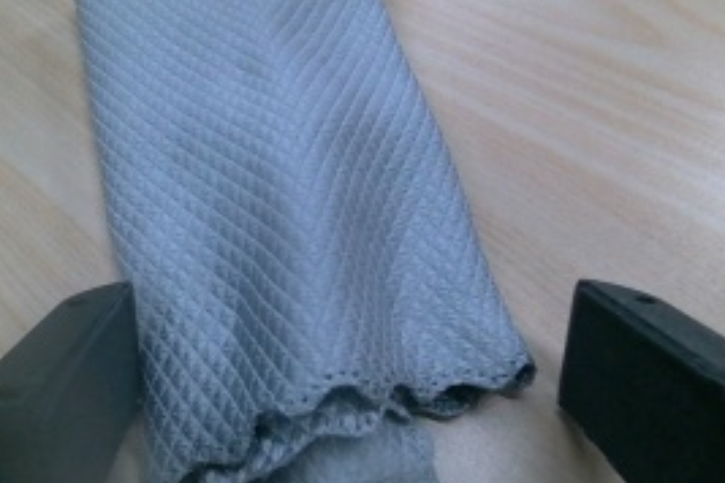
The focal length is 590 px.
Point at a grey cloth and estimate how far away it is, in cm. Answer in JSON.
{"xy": [324, 321], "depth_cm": 8.6}
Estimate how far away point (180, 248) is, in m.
0.105
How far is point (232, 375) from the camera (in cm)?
9.1
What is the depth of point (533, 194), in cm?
12.6
